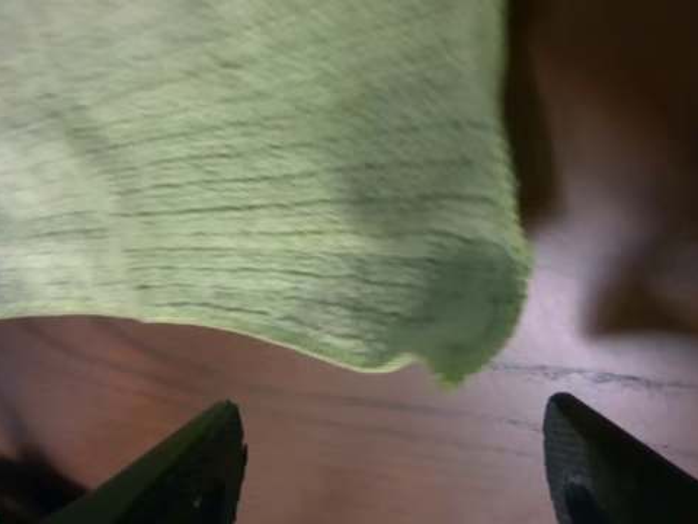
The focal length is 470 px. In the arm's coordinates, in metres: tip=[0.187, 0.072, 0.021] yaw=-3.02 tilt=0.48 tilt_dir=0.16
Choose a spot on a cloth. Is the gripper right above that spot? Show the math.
Cloth: at (215, 162)
Where the gripper would land: (449, 339)
Offset right in the image ≈ -0.075 m
Offset up in the image ≈ 0.038 m
Image right, in the arm's axes = (cos(yaw), sin(yaw)) = (cos(-3.02), sin(-3.02)) = (-0.993, -0.121)
Image up, in the arm's axes = (-sin(yaw), cos(yaw)) = (0.121, -0.993)
Move = offset right · image right + offset up · image up = -0.075 · (-0.993, -0.121) + 0.038 · (0.121, -0.993) = (0.079, -0.029) m
New position = tip + move = (0.187, 0.072) + (0.079, -0.029) = (0.266, 0.043) m
Distance to move = √(0.079² + (-0.029)²) = 0.084 m
Lined up (within 0.02 m)? 0.084 ≥ 0.02, so no
